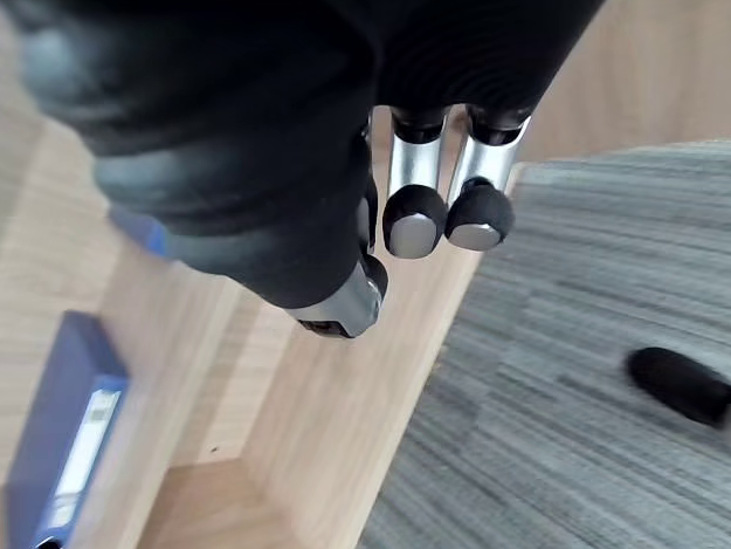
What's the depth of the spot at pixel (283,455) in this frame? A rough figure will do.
about 76 cm

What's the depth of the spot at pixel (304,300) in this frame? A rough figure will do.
about 8 cm

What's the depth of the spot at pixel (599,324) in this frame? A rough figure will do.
about 55 cm

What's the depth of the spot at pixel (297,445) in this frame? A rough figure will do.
about 75 cm

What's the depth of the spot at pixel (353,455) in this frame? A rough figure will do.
about 67 cm

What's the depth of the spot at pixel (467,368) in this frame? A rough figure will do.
about 65 cm

